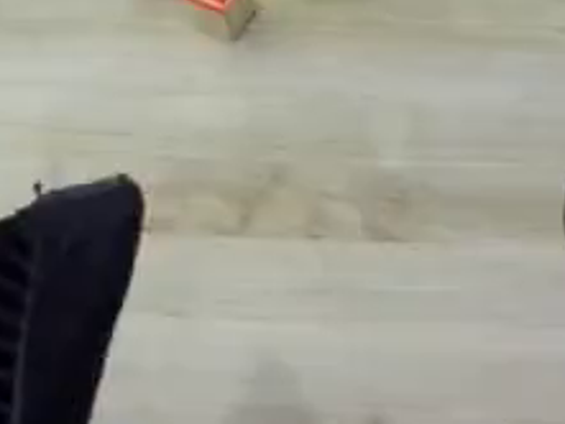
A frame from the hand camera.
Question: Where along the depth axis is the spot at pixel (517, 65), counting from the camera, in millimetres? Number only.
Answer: 546

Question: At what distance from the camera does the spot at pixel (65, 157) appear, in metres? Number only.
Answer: 0.549

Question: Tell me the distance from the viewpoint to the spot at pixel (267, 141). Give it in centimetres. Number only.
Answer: 54.0

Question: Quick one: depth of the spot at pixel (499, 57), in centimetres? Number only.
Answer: 55.0

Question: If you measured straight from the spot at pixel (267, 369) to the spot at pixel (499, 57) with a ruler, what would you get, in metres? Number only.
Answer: 0.230

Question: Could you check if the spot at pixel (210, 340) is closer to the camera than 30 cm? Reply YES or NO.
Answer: NO

